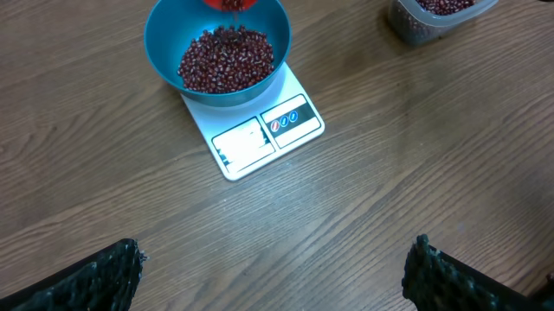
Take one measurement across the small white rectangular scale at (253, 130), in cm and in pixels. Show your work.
Real size ≈ 15.1 cm
Edges: (205, 140), (303, 89)
Apparent size = √((303 - 205)² + (140 - 89)²) = 110 px
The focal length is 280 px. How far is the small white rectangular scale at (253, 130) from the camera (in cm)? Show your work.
Distance = focal length × real size / apparent size = 280 × 15.1 / 110 = 38.4 cm
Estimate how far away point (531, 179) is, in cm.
39.2
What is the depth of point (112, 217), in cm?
35.1
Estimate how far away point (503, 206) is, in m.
0.38
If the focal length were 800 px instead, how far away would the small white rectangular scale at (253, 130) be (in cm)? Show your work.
Distance = focal length × real size / apparent size = 800 × 15.1 / 110 = 109.8 cm
